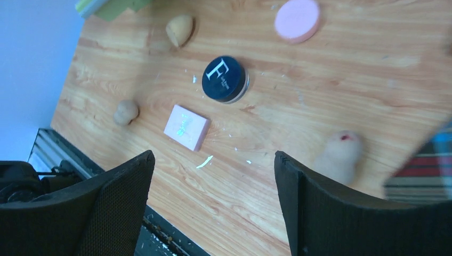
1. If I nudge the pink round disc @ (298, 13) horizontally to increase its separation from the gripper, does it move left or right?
Right
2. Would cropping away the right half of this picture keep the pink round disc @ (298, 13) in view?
No
